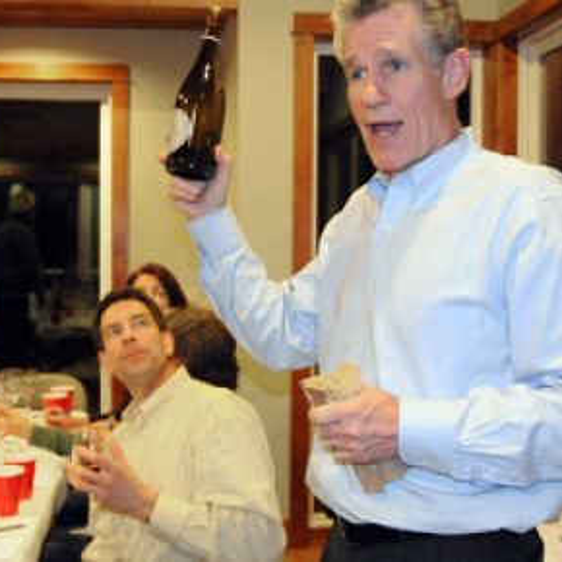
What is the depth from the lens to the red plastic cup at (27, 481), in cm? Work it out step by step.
Edges: (11, 453), (30, 499)
Real size across the line of sight ≈ 11.5 cm
Size in pixels = sqrt((30 - 11)^2 + (499 - 453)^2) = 50 px
Focal length ≈ 910 px
Distance = focal length * real size / size in pixels = 910 * 11.5 / 50 = 209.3 cm
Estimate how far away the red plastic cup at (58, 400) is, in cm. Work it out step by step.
Edges: (42, 400), (74, 400)
Real size across the line of sight ≈ 10.9 cm
Size in pixels = 74 - 42 = 32 px
Distance = focal length * real size / size in pixels = 910 * 10.9 / 32 = 310.0 cm
